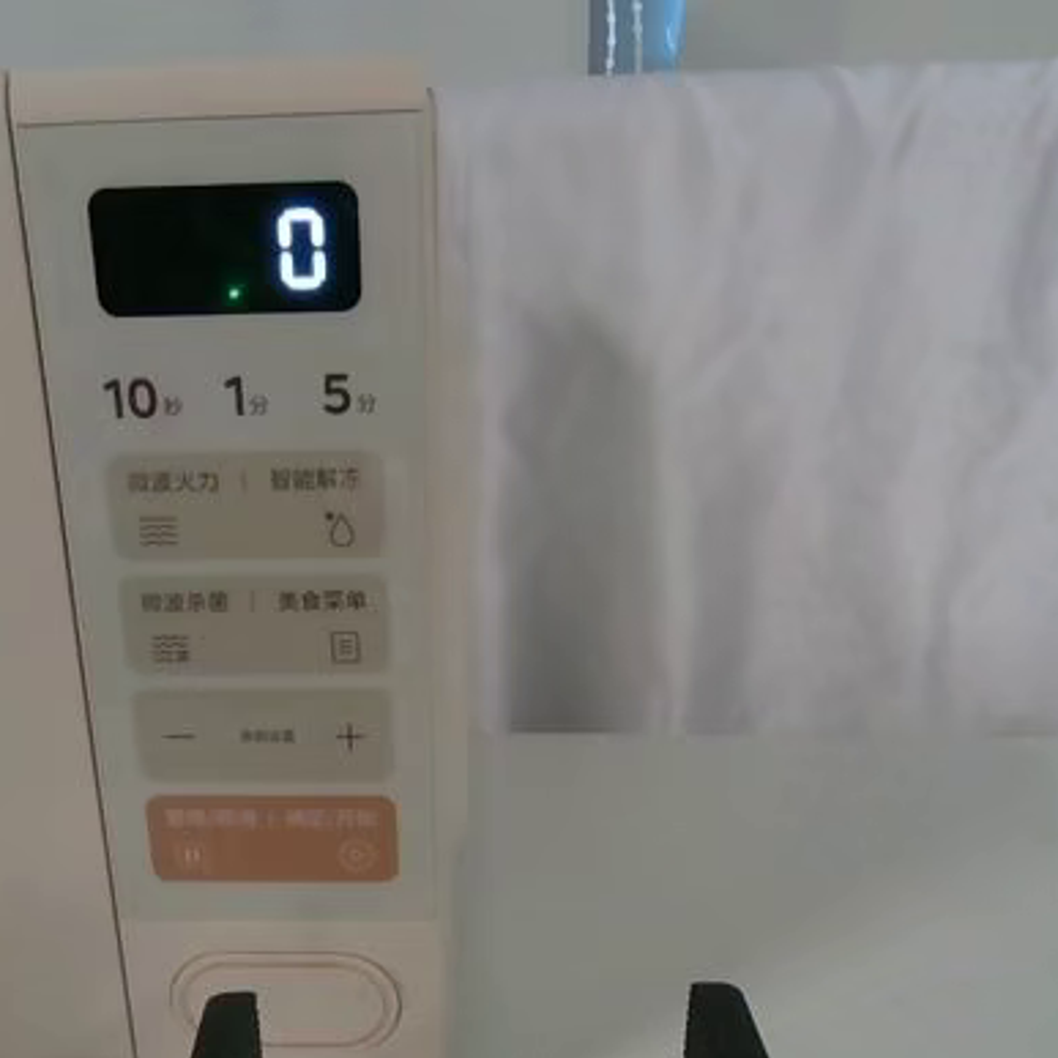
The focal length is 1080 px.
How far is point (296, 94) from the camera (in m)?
0.20
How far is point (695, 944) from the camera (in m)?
0.36
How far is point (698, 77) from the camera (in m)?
0.51
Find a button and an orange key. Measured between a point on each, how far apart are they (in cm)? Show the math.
Button: at (280, 996), depth ≈ 27.1 cm
Orange key: at (269, 835), depth ≈ 25.4 cm
Gap across the image ≈ 4.3 cm
Depth gap = 27.1 − 25.4 = 1.7 cm
Distance = √(gap across the image² + depth gap²) = √(4.3² + 1.7²) = 4.6 cm
